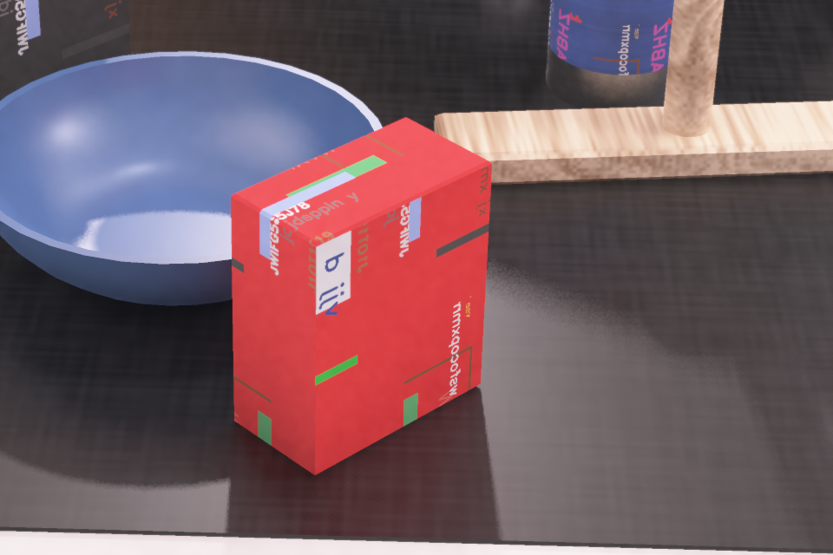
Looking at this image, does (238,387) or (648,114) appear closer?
(238,387)

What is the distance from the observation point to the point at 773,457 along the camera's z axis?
2.102ft

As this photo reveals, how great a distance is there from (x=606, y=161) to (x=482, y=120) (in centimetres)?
4.3

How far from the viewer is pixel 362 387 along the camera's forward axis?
2.053ft

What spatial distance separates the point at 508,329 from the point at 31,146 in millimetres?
160

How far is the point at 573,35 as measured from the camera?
79.0 cm

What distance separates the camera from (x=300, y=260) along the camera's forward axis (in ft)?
1.95

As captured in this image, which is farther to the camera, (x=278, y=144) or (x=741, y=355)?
(x=278, y=144)

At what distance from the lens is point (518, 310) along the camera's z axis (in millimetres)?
697

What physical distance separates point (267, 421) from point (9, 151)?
142mm

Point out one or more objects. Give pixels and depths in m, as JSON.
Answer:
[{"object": "box", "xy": [358, 291], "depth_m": 0.608}]

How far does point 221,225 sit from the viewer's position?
2.378 ft

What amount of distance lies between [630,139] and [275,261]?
19.2 centimetres

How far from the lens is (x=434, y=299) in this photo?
632 millimetres

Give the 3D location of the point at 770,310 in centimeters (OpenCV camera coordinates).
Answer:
(10.4, 1.0, 70.1)

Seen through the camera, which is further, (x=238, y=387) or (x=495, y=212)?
(x=495, y=212)

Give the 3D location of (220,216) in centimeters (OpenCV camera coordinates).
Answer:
(-6.0, -1.9, 72.9)

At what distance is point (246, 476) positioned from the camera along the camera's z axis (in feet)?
2.06
